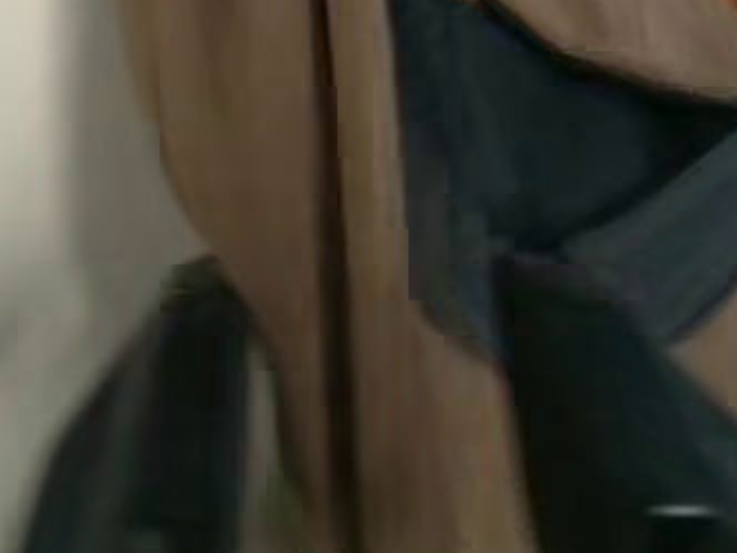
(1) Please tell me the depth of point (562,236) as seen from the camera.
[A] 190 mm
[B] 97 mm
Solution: A
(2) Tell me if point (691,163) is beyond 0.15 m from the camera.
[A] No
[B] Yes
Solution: B
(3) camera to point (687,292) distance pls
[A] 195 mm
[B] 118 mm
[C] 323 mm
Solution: A
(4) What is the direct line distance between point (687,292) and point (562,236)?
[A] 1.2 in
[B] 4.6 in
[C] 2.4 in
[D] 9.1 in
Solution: A
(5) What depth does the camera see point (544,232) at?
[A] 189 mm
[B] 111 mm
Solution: A
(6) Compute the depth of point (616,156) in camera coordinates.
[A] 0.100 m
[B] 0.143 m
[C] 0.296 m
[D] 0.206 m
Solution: D
